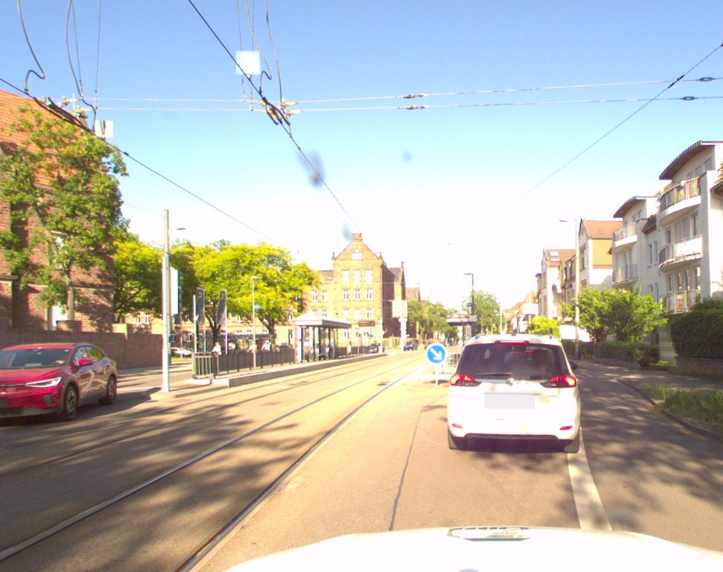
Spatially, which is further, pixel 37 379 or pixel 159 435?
pixel 37 379

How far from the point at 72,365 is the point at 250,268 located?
4625cm

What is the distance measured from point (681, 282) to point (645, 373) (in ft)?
31.8

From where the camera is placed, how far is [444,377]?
1744cm

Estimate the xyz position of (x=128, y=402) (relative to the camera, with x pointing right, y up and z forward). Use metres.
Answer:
(-5.93, -3.16, 14.92)

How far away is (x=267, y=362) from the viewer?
2866 cm

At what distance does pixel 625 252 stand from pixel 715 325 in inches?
916

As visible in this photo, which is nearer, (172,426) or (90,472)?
(90,472)

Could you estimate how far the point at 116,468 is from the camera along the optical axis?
22.9 feet

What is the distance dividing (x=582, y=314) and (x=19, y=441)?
100 feet

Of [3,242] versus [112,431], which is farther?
[3,242]

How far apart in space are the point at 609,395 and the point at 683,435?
5.51 m

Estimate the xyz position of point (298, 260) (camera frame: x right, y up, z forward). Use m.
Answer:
(-6.51, 2.64, 61.80)

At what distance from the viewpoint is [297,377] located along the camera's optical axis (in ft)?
77.4

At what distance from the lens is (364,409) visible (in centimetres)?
1135

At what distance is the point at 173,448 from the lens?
8.14 metres

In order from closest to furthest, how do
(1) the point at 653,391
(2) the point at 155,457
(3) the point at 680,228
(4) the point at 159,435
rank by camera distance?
(2) the point at 155,457, (4) the point at 159,435, (1) the point at 653,391, (3) the point at 680,228

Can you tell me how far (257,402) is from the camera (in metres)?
13.9

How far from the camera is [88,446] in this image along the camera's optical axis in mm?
8861

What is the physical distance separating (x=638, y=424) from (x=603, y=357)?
20306 millimetres

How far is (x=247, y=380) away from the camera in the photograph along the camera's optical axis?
66.9ft

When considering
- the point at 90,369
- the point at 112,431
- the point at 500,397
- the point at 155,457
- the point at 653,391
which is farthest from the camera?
the point at 90,369

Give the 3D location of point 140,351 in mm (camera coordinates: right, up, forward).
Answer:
(-13306, -4350, 35676)
